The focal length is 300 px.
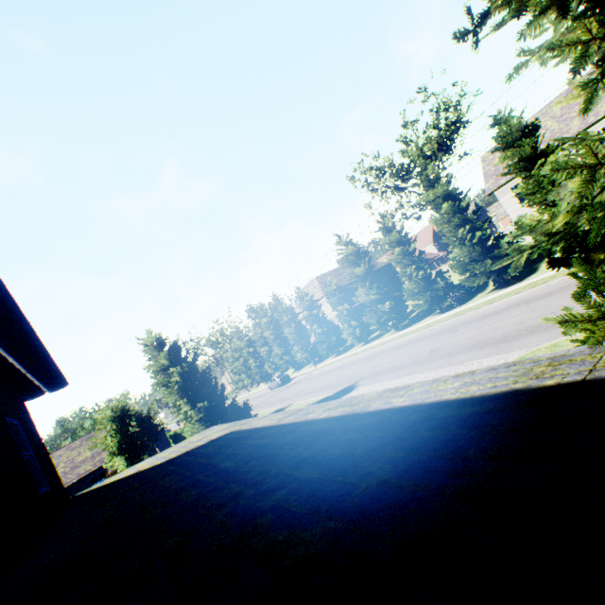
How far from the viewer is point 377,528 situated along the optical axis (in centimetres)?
141

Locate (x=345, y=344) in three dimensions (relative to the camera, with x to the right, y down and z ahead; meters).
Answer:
(5.77, 5.64, 40.56)

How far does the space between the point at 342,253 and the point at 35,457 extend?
29.7 m

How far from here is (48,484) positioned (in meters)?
6.47

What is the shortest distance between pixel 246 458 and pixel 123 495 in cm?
258

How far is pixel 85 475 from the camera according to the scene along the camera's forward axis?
34.6 meters

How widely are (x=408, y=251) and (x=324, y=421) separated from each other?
25.7m

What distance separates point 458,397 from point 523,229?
1.82 metres

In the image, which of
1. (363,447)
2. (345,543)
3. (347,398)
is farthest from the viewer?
(347,398)

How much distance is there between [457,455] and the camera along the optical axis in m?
1.83

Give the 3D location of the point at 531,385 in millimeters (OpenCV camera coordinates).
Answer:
(1955, 705, 2580)

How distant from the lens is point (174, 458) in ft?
24.3

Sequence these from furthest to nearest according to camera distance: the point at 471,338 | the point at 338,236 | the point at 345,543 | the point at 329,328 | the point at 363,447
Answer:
1. the point at 329,328
2. the point at 338,236
3. the point at 471,338
4. the point at 363,447
5. the point at 345,543

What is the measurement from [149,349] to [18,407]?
1418 centimetres

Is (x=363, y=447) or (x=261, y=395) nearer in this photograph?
(x=363, y=447)

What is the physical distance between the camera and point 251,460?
12.7 ft

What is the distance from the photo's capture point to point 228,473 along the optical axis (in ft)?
12.1

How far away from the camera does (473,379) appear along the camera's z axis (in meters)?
3.61

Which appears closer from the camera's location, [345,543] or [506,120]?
[345,543]

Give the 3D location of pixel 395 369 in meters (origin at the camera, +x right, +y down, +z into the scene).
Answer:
(5.65, 4.04, 18.34)

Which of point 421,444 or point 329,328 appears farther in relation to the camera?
point 329,328

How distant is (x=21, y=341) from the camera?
16.8ft

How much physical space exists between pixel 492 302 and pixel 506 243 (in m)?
5.34
